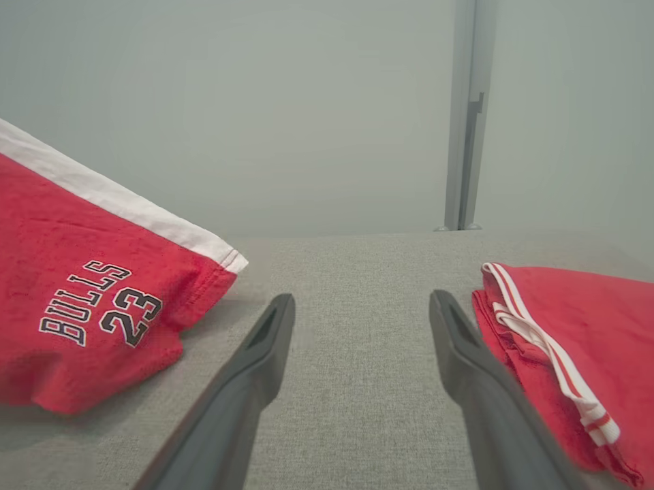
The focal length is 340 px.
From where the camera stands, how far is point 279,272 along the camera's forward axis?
0.370m

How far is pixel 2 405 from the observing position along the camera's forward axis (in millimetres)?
252

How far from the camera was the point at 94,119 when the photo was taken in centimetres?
70.1

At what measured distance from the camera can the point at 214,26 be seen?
0.602 meters

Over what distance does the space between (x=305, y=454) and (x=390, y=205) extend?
59.0cm

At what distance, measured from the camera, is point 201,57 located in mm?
627

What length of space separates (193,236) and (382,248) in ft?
0.699

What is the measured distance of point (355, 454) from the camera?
0.187 m

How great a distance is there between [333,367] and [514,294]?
14.9 centimetres

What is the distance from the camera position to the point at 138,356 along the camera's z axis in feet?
0.795

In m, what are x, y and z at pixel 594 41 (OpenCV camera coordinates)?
(0.473, -0.363, 0.539)

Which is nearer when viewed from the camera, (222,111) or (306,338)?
(306,338)

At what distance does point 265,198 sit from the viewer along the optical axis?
0.746 m

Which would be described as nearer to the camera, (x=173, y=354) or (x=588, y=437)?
(x=588, y=437)

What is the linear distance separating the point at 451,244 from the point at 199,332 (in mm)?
288

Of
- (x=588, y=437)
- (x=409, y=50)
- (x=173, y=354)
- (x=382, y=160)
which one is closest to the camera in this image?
(x=588, y=437)

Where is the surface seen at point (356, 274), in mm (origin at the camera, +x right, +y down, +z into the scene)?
(31, 31, 352)
